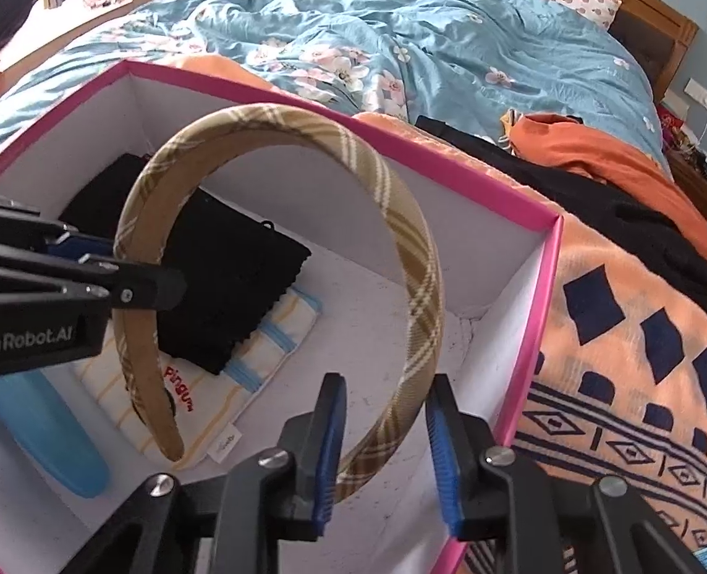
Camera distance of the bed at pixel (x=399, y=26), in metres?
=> 0.755 m
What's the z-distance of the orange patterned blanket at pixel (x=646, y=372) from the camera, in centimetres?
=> 22.2 cm
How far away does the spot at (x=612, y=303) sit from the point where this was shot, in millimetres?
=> 254 mm
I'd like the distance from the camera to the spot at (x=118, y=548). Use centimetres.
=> 4.8 cm
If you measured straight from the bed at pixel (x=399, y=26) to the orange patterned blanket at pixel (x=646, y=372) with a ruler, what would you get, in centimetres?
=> 88.4 cm
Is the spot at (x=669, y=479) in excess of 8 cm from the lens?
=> Yes
